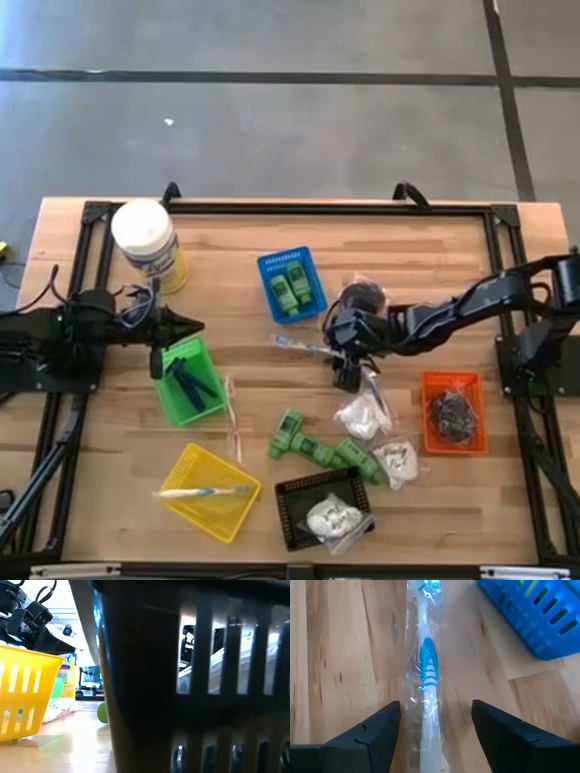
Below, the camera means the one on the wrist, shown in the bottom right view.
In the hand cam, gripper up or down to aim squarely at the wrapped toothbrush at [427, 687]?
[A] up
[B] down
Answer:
[A]
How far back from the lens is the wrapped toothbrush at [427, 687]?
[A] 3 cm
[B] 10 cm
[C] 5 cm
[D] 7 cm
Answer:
[B]
